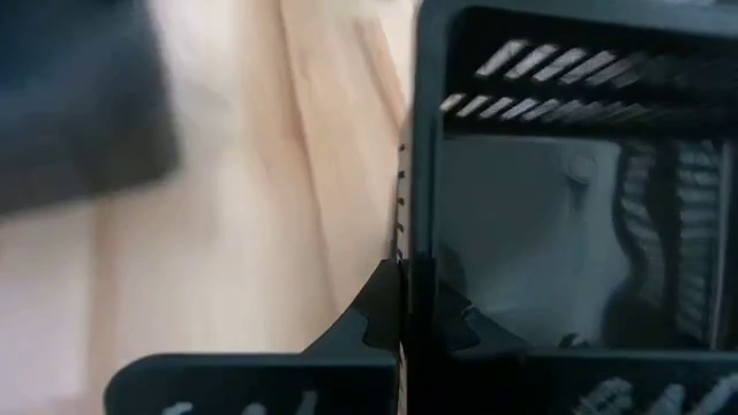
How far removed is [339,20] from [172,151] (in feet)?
0.67

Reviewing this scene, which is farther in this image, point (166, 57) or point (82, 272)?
point (166, 57)

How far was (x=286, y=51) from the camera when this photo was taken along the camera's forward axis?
0.33m

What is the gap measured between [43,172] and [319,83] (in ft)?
0.67

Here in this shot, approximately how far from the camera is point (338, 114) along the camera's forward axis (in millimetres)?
309

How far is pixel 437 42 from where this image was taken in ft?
0.28

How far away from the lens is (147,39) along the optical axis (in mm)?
296

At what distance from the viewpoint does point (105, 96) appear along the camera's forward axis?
0.27 meters

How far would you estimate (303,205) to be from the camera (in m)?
0.27

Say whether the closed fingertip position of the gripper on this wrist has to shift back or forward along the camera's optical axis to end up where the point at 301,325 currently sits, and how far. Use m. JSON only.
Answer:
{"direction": "forward", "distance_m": 0.123}

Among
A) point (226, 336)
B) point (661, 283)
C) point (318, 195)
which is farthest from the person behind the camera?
point (318, 195)

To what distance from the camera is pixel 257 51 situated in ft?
1.04

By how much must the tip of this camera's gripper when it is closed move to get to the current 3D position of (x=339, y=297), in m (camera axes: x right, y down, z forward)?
(-0.028, 0.039, 0.136)

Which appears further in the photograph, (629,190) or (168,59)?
(168,59)

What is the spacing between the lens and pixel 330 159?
288 millimetres

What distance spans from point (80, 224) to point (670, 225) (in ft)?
1.08

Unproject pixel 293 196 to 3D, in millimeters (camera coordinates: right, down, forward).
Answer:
(-52, -9, 268)

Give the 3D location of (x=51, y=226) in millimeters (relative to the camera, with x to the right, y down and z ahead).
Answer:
(-190, 10, 222)

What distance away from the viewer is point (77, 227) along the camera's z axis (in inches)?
8.88

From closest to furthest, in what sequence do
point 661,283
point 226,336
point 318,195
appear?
1. point 661,283
2. point 226,336
3. point 318,195

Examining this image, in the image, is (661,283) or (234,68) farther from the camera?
(234,68)

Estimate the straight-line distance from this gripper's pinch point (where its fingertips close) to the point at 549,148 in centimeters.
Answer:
11.3

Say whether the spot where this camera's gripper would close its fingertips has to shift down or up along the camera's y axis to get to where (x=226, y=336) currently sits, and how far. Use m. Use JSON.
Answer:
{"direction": "down", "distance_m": 0.056}

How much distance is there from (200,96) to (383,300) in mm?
267

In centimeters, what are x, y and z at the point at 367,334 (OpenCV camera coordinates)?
(0.0, 2.1, 6.4)

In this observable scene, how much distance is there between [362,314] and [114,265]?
0.696ft
